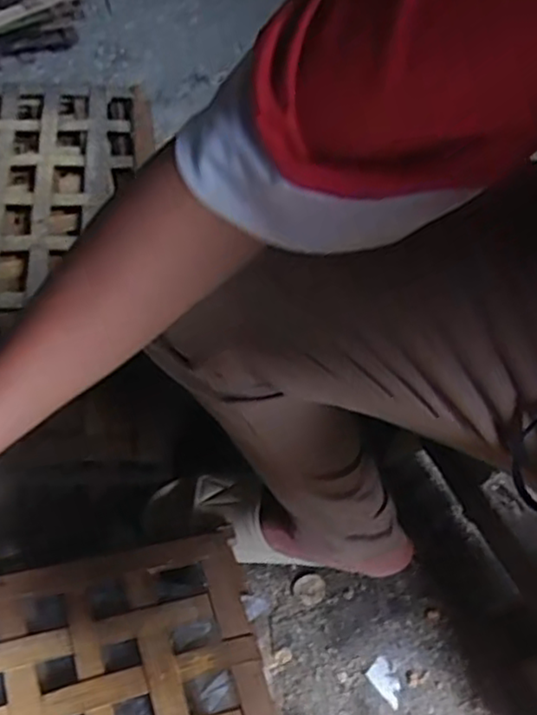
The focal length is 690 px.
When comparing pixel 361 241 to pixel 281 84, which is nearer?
pixel 281 84

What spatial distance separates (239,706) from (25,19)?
1.09 metres

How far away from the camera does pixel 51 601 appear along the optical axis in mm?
641

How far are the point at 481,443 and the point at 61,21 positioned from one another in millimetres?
1109

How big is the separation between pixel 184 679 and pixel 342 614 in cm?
21.2

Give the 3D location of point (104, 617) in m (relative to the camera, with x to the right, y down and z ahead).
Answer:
(-0.164, 0.260, 0.637)

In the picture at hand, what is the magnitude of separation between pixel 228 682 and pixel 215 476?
245 millimetres

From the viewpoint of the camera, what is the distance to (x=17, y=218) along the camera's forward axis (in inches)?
36.10

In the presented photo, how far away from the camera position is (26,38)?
4.025ft

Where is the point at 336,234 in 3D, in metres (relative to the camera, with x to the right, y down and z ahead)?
(0.032, -0.057, 0.386)

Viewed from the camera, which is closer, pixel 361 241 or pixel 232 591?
pixel 361 241

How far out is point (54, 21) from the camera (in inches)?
48.95

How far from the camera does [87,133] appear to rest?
1002mm

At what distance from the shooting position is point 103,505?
76.4 centimetres

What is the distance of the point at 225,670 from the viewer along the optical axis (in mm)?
622

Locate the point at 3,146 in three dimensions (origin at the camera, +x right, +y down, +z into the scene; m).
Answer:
(-0.361, -0.270, 0.979)

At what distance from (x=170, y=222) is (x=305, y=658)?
0.53 m

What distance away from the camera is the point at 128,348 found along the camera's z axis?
0.40m

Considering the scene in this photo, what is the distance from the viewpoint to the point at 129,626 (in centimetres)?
63.3

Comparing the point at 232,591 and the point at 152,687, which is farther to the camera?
the point at 232,591

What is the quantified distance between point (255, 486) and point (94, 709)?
30.1 centimetres

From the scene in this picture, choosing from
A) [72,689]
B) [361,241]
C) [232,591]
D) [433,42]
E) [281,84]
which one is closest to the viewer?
[433,42]

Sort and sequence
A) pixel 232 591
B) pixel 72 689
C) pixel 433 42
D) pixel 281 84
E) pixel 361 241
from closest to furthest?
pixel 433 42
pixel 281 84
pixel 361 241
pixel 72 689
pixel 232 591
